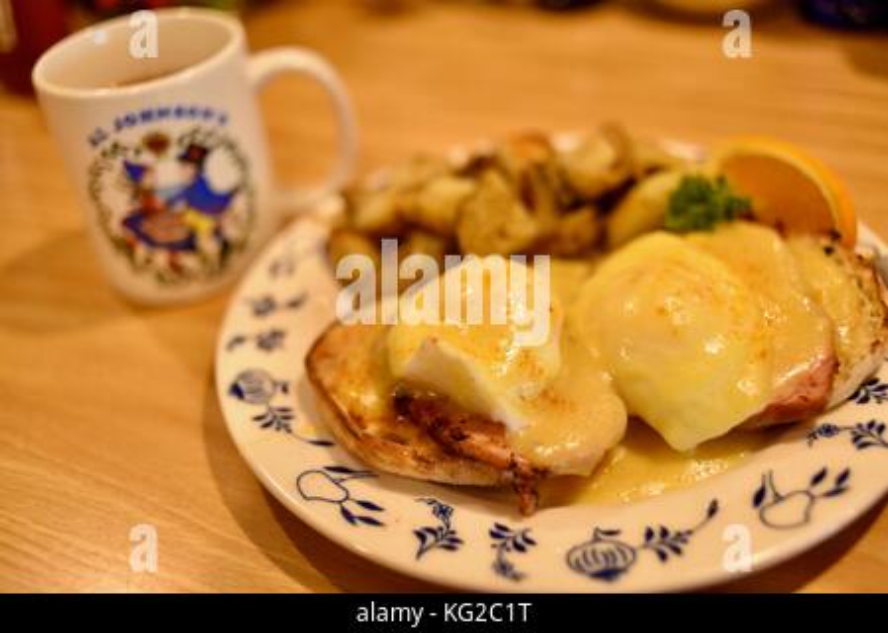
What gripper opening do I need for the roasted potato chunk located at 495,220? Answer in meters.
About 0.028 m.

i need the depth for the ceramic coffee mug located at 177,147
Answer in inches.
About 19.2 in.

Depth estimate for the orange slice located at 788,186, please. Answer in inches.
The depth is 17.8 in.

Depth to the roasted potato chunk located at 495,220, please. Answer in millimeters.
I'd estimate 478 mm.

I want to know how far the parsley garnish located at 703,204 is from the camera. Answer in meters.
It's about 0.454 m away.

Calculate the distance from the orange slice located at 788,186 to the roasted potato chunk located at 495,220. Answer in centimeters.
About 10.6 cm, straight-line.

